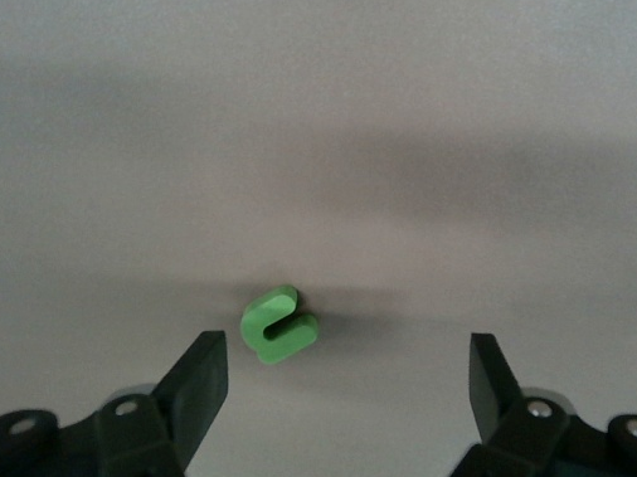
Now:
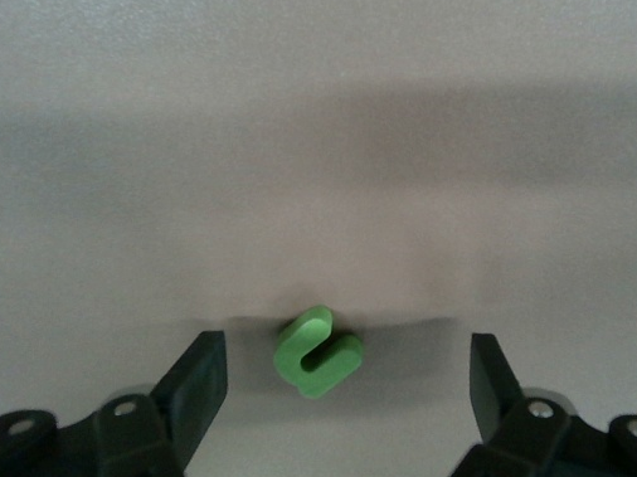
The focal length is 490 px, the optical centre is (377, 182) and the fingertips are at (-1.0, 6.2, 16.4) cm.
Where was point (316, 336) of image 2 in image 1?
[282, 310]
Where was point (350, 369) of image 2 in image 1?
[307, 342]
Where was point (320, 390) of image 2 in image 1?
[277, 357]
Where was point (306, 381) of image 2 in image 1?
[265, 348]
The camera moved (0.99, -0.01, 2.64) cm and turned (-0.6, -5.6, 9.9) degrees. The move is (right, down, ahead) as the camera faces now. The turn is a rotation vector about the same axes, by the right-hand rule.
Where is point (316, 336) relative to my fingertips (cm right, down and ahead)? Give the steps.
Match in image 1: (282, 310)
Lens distortion: small
Without the rotation = (282, 310) rotated by (0.6, 5.6, -9.9) degrees = (353, 313)
Shift in x = 353 - 316 = 37 px
Pixels from centre = 353 - 377 = -24 px
Depth = (focal length * move right - pixels from centre * move ahead) / shift = (490 * 0.99 - (-24) * 2.64) / 37 = (485.1 - (-63.36)) / 37 = 548.46 / 37 = 14.8 cm
Right of the camera = (x - centre x) * depth / focal length = (316 - 377) * 14.8 / 490 = -1.8 cm
Down from the camera = (y - centre y) * depth / focal length = (336 - 182) * 14.8 / 490 = 4.7 cm
Offset = (right, down, depth) - fingertips = (-1.8, 4.7, 14.8) - (-1.0, 6.2, 16.4) = (-0.8, -1.5, -1.6) cm
Between the fingers? maybe
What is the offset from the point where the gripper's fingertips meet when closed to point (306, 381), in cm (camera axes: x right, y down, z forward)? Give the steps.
Match in image 1: (265, 348)
Lens distortion: small
Without the rotation = (265, 348) rotated by (0.6, 5.6, -9.9) degrees = (344, 352)
Shift in x = 344 - 306 = 38 px
Pixels from centre = 344 - 377 = -33 px
Depth = (focal length * move right - pixels from centre * move ahead) / shift = (490 * 0.99 - (-33) * 2.64) / 38 = (485.1 - (-87.12)) / 38 = 572.22 / 38 = 15.1 cm
Right of the camera = (x - centre x) * depth / focal length = (306 - 377) * 15.1 / 490 = -2.2 cm
Down from the camera = (y - centre y) * depth / focal length = (381 - 182) * 15.1 / 490 = 6.1 cm
Offset = (right, down, depth) - fingertips = (-2.2, 6.1, 15.1) - (-1.0, 6.2, 16.4) = (-1.2, -0.1, -1.3) cm
Between the fingers? yes
